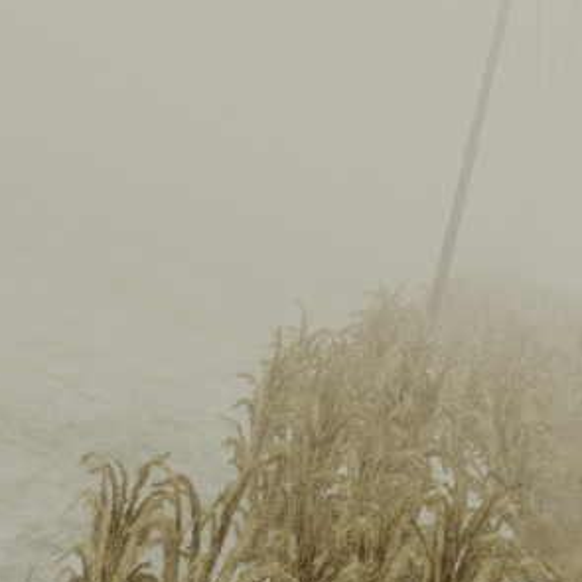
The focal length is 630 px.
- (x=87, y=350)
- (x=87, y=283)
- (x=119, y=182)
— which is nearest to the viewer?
(x=87, y=350)

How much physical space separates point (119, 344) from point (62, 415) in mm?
3001

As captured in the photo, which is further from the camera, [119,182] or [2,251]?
[119,182]

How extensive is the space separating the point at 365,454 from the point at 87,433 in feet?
12.1

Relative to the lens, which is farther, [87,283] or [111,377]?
[87,283]

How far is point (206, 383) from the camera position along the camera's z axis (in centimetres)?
992

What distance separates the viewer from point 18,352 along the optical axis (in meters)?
9.38

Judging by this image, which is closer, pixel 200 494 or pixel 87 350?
pixel 200 494

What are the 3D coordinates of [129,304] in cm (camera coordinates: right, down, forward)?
(-309, 22, 1330)

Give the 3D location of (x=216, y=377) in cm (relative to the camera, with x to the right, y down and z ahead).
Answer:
(-108, 132, 1029)

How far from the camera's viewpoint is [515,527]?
22.5 feet

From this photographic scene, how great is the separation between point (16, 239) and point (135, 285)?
12.2 ft

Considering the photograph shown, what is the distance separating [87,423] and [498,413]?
4.72 m

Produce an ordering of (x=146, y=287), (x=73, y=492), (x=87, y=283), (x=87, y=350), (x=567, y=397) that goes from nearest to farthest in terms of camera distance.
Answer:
(x=73, y=492) < (x=87, y=350) < (x=567, y=397) < (x=87, y=283) < (x=146, y=287)

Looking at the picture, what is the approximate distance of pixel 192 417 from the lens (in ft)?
28.1

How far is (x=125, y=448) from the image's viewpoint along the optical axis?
24.1ft

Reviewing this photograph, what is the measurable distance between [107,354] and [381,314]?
168 inches

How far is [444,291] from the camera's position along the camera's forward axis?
1618 centimetres

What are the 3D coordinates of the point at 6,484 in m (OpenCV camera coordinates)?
(-2.43, 1.68, 6.21)

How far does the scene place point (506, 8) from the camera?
13800mm

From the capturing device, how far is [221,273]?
19303mm
